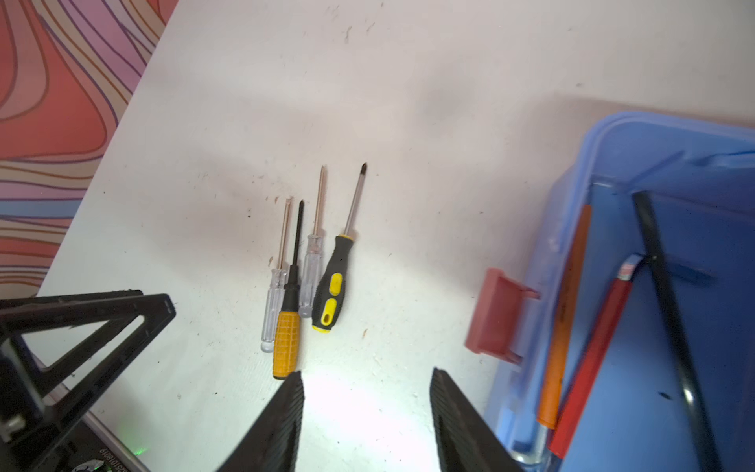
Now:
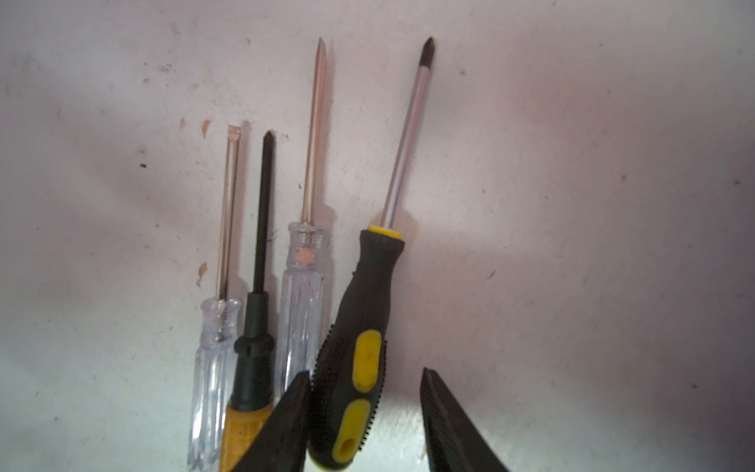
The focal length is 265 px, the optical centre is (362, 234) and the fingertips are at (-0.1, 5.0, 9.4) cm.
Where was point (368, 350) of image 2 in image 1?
[336, 280]
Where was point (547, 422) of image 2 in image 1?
[415, 317]
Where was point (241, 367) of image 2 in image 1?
[285, 294]
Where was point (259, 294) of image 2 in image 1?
[294, 265]
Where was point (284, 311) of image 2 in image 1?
[304, 273]
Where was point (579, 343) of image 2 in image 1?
[426, 281]
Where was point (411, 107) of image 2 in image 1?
[356, 189]
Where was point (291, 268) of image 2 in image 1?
[308, 253]
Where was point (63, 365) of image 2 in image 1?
[204, 307]
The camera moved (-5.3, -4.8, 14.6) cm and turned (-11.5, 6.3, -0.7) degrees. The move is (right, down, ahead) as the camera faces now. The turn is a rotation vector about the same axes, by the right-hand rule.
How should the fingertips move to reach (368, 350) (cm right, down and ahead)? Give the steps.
In image 1: (336, 280)
Lens distortion: small
With the camera's turn undone = (336, 280) rotated by (11.5, -6.3, 0.7) degrees = (306, 226)
Shift in y = 226 - 350 = -124 px
Pixels from centre = 226 - 234 = -8 px
Depth = (focal length * move down - pixels from centre * move ahead) / shift = (265 * (-4.8) - (-8) * 14.6) / (-124) = (-1272 - (-116.8)) / (-124) = -1155.2 / (-124) = 9.3 cm
Right of the camera: about 0.2 cm
Down from the camera: about 3.8 cm
Offset = (right, down, depth) - fingertips = (0.2, 3.8, 9.3) - (-0.1, 5.0, 9.4) = (0.3, -1.2, -0.1) cm
Between the fingers? maybe
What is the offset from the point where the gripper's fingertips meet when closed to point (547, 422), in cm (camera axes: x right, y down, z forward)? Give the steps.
In image 1: (415, 317)
Lens distortion: small
With the camera's turn undone = (415, 317) rotated by (11.5, -6.3, 0.7) degrees = (383, 261)
Shift in x = 383 - 547 = -164 px
Pixels from centre = 383 - 362 = 21 px
Depth = (focal length * move right - pixels from centre * move ahead) / shift = (265 * (-5.3) - 21 * 14.6) / (-164) = (-1404.5 - 306.6) / (-164) = -1711.1 / (-164) = 10.4 cm
Right of the camera: about 7.3 cm
Down from the camera: about 6.9 cm
Offset = (right, down, depth) - fingertips = (7.3, 6.9, 10.4) - (-0.1, 5.0, 9.4) = (7.4, 1.9, 1.0) cm
Between the fingers? no
